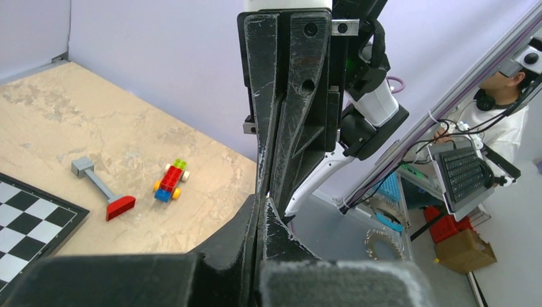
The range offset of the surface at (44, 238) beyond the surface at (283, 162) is 0.32 m.
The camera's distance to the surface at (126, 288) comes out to 0.03 m.
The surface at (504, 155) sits 1.26 m from the camera.
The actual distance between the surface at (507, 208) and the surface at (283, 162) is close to 3.16 m.
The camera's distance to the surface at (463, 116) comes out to 1.41 m.
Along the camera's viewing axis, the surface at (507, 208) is 2.47 m out.
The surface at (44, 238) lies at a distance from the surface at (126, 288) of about 0.62 m.
